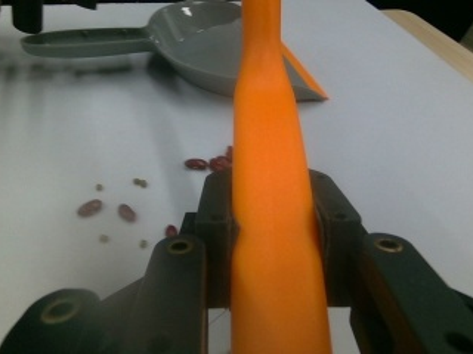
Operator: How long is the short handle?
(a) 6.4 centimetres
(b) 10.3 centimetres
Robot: b
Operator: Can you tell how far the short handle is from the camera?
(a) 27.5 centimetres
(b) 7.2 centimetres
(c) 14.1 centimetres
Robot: a
